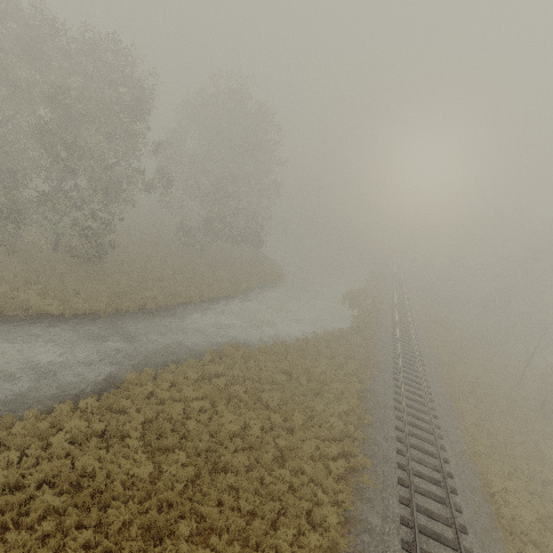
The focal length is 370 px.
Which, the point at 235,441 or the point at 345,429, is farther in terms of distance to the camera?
the point at 345,429

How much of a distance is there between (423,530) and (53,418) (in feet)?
43.8

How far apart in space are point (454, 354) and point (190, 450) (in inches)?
1121

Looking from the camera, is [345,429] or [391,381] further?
[391,381]

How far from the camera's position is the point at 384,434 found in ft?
55.8

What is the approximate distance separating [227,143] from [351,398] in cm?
2825

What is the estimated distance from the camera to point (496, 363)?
1362 inches

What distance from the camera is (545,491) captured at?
16600mm

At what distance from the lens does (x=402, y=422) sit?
1840cm

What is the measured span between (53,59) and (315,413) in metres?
26.2

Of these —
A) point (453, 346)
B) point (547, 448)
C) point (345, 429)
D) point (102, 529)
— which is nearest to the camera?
point (102, 529)

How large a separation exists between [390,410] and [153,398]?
40.0ft

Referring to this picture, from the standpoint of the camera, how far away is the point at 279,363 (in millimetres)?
20722

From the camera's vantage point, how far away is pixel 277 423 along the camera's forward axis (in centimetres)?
1568

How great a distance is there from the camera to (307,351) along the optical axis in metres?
23.8

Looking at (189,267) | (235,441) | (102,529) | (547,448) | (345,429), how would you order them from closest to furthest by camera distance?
1. (102,529)
2. (235,441)
3. (345,429)
4. (547,448)
5. (189,267)

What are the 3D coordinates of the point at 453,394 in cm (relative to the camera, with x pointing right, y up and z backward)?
(1232, -829, -2492)

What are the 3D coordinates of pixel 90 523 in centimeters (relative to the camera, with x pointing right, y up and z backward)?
(-497, -665, -948)

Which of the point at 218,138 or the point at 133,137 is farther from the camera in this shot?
the point at 218,138

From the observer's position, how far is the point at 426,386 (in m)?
23.6
